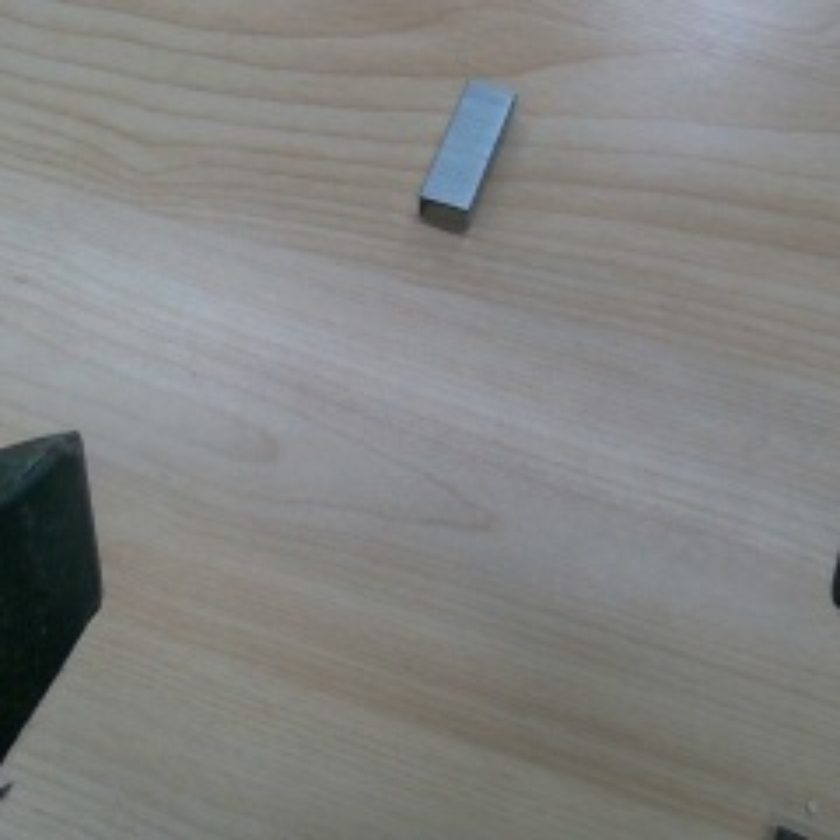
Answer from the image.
Hey, how wide's the small grey metal staple block? Use centimetres.
1.3 cm

